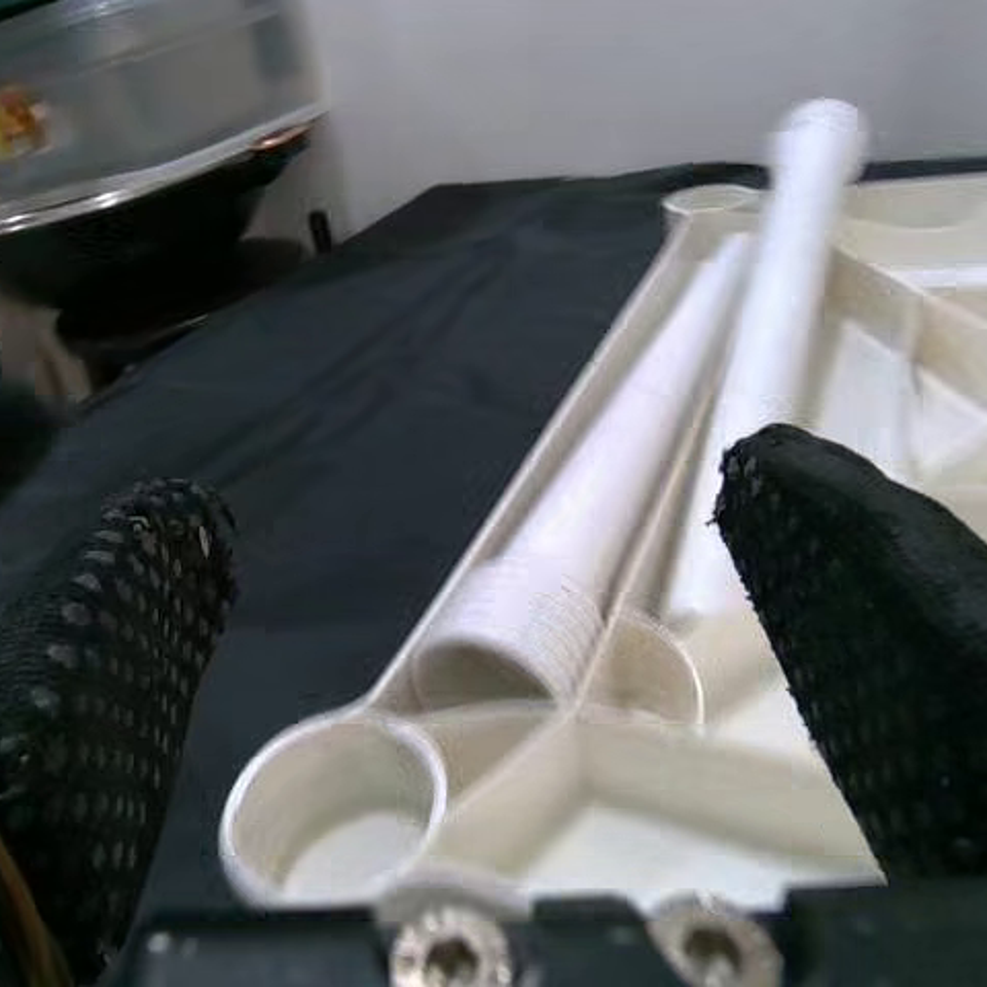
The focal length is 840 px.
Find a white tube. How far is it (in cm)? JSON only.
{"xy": [782, 266], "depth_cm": 35.8}
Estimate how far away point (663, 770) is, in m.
0.173
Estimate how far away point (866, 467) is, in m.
0.085
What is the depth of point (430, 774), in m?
0.172
